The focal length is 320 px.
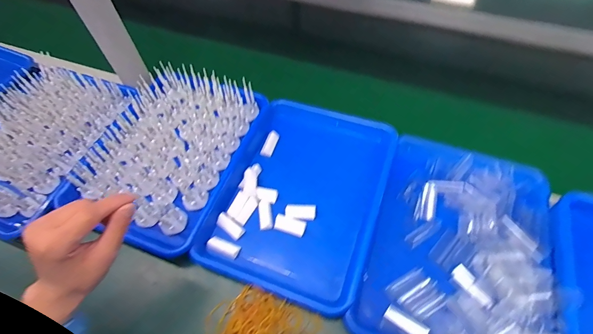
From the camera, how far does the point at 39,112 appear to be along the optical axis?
2.081 ft

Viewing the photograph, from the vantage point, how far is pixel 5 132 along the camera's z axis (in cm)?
61.0

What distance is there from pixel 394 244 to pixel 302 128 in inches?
10.31

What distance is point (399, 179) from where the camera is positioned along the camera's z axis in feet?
1.767

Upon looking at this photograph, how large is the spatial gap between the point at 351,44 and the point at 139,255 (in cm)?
98.0

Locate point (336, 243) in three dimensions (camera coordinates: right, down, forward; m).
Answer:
(0.060, 0.114, 0.485)

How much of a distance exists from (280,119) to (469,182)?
13.26 inches

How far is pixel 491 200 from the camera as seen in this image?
493 millimetres

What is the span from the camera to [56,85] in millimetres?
669

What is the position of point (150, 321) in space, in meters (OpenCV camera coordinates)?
(-0.224, 0.236, 0.495)

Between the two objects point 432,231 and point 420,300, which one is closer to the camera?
point 420,300

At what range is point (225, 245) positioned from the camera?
489 millimetres

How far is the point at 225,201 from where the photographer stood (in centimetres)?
51.7

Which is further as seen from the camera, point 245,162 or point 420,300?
point 245,162

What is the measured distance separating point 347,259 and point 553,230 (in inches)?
11.56

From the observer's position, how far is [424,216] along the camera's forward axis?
50.2 cm

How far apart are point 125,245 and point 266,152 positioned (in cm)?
26.4

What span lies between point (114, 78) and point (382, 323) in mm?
730

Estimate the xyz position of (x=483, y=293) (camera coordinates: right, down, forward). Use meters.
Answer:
(0.246, 0.166, 0.426)

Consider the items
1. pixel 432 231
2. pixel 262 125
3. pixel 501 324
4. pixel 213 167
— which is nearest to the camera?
pixel 501 324

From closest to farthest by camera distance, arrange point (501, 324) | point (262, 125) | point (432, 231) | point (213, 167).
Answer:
point (501, 324) < point (432, 231) < point (213, 167) < point (262, 125)

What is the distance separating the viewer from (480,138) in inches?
34.04

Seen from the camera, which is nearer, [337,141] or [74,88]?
[337,141]
